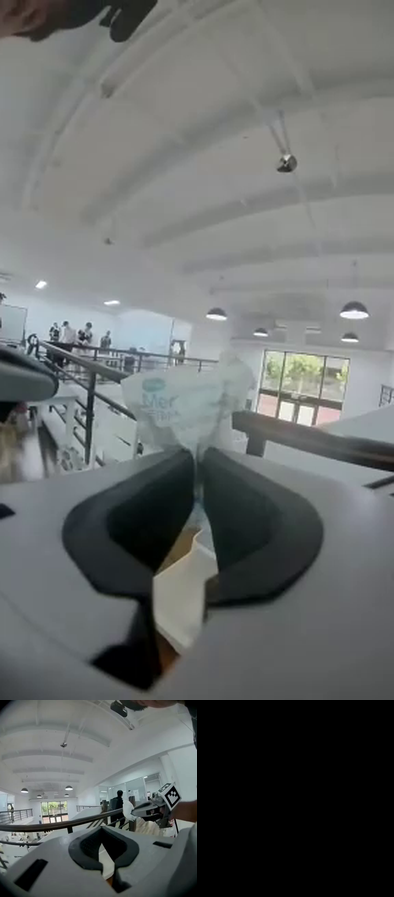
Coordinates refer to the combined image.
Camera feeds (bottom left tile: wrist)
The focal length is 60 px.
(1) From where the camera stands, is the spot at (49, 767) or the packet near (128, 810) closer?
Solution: The packet near (128, 810).
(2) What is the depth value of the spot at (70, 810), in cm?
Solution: 665 cm.
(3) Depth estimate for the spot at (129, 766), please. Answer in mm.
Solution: 1547 mm.
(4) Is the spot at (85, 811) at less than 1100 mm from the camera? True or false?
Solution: False.
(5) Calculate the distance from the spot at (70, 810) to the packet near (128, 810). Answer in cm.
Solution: 748 cm.
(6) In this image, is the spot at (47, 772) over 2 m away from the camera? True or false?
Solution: True.
